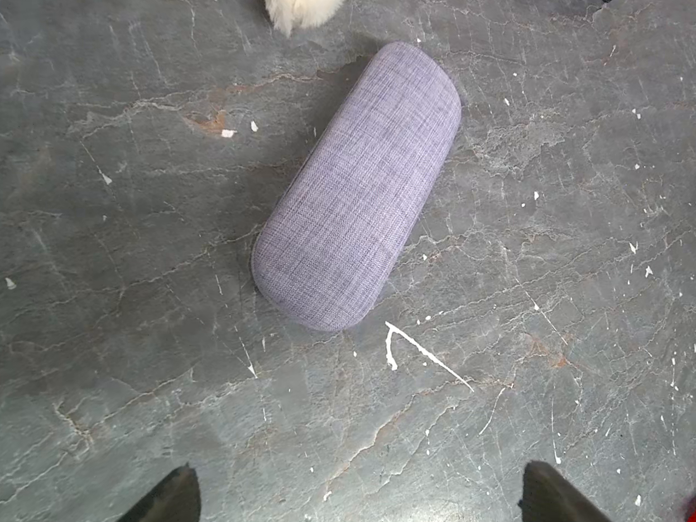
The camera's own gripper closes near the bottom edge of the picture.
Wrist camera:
whats the distance to the lilac oblong case at (337, 229) from the gripper fingers
Roughly is fine. Answer in a sentence. The distance separating the lilac oblong case at (337, 229) from the fingertips is 101 millimetres.
